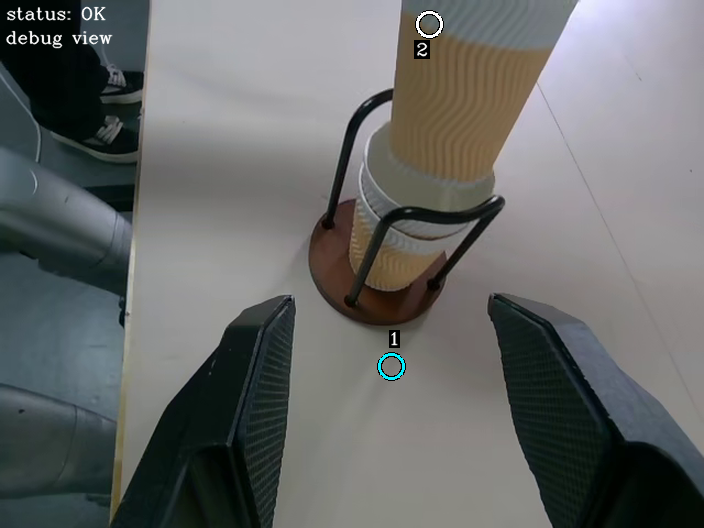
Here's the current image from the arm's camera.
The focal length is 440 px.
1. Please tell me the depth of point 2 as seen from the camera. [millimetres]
139 mm
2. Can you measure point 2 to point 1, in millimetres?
219 mm
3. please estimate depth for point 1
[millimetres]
300 mm
